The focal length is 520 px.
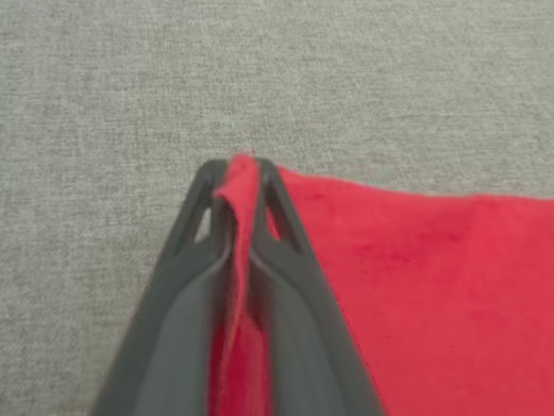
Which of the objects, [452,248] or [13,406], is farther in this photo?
[452,248]

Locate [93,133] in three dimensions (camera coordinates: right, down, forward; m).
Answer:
(-0.054, -0.022, 0.147)

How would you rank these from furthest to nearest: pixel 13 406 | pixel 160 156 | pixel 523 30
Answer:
pixel 523 30
pixel 160 156
pixel 13 406

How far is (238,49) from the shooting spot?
17.6 cm

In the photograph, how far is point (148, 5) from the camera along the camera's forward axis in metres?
0.179

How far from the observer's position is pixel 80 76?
6.19 inches

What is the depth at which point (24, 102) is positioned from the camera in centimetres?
14.8

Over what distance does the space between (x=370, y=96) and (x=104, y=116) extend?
87 millimetres

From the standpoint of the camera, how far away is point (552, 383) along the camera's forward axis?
0.457ft

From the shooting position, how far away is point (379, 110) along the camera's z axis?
173mm

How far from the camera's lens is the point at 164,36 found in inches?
6.78

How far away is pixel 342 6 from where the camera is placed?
7.80 inches

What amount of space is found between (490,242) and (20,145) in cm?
13.4

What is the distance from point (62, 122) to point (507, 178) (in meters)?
0.136

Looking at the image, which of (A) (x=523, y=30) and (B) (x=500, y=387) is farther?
(A) (x=523, y=30)

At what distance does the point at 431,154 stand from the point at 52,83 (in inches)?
4.72

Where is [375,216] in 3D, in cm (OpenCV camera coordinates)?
(2.7, 0.2, 15.0)

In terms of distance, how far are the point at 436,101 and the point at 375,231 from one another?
5.9 centimetres

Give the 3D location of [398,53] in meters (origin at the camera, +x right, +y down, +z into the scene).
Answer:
(0.044, -0.056, 0.189)

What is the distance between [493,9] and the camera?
21.4 centimetres

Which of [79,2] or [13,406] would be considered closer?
[13,406]

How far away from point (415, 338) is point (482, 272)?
2.8 centimetres

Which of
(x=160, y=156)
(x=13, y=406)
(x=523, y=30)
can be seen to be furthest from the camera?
(x=523, y=30)
